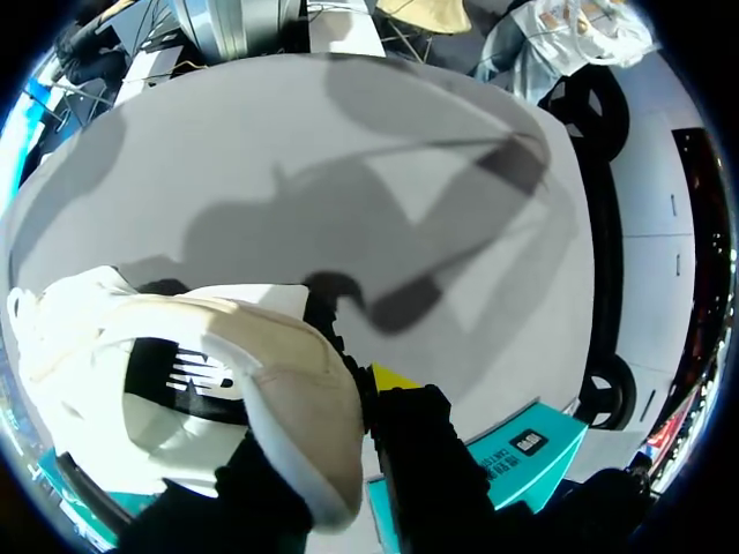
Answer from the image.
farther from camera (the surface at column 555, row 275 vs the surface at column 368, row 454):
the surface at column 555, row 275
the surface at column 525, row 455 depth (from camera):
234 millimetres
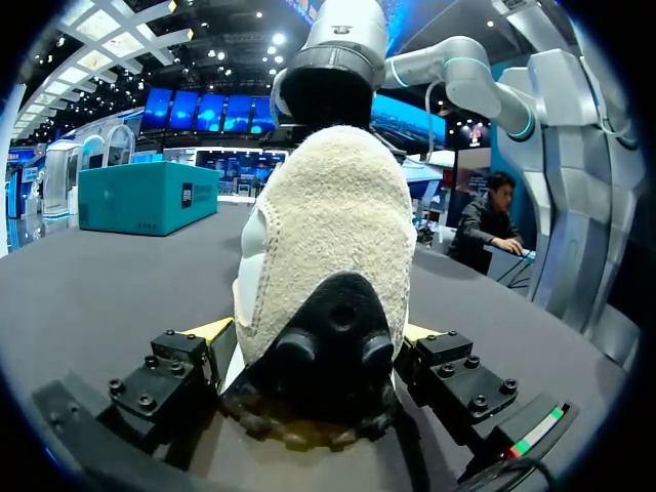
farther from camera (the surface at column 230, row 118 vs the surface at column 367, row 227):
the surface at column 230, row 118
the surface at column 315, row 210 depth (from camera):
61 millimetres
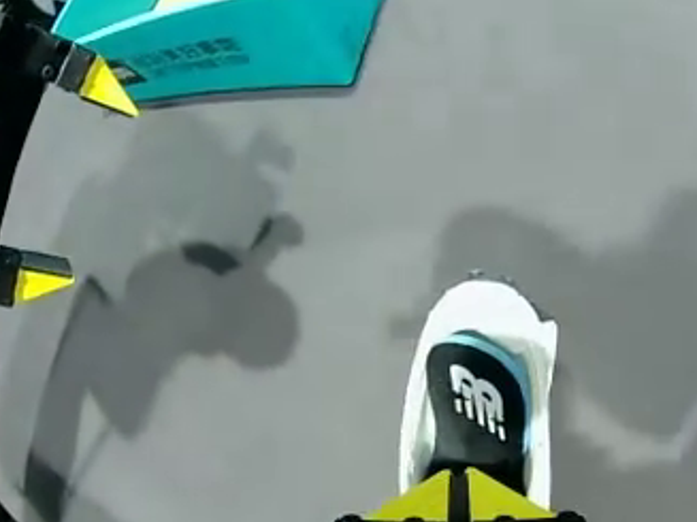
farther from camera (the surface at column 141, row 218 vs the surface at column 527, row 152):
the surface at column 141, row 218
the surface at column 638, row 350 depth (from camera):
271 millimetres
